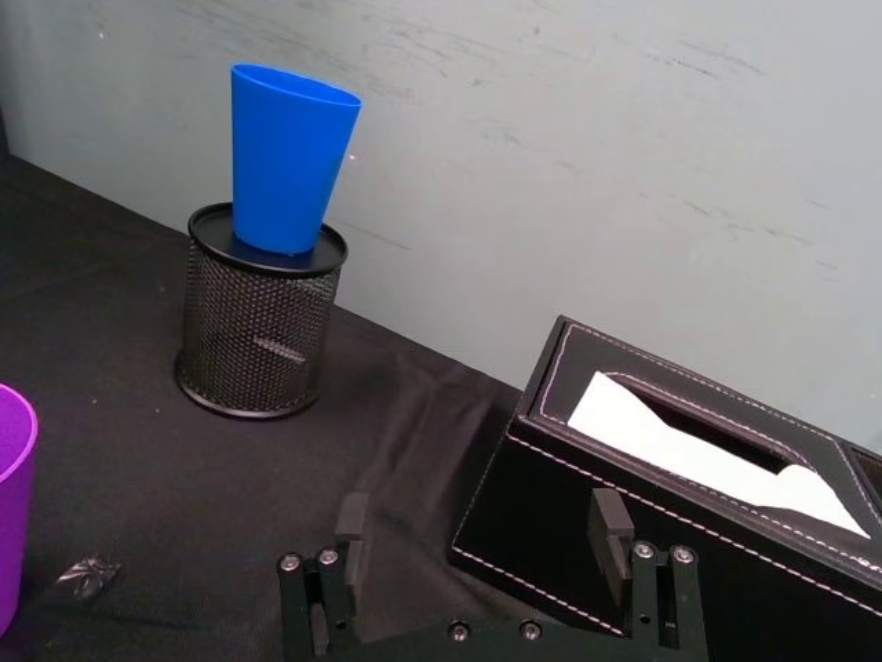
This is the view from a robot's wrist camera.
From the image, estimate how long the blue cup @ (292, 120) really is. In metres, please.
About 0.094 m
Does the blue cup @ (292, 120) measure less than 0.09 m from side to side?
Yes
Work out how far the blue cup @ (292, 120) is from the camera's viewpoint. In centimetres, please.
About 24.4 cm
